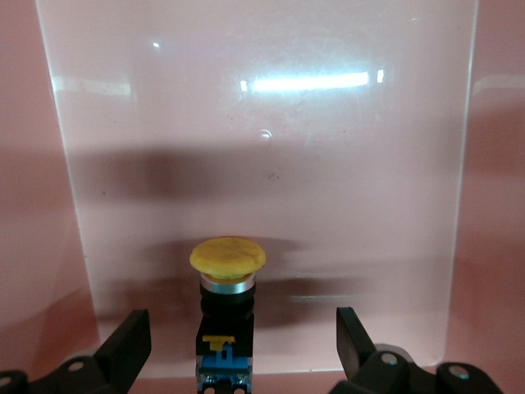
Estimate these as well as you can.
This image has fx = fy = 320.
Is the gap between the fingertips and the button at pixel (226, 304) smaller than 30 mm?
Yes
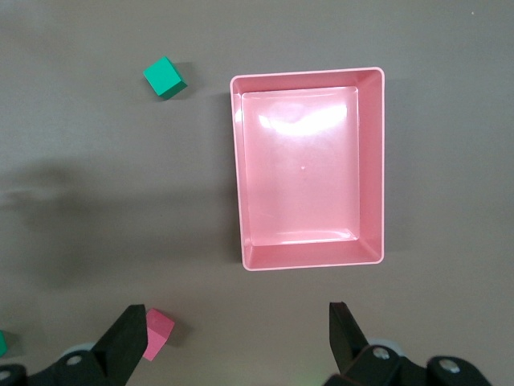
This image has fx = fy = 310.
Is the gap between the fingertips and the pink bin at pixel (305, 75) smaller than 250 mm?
No
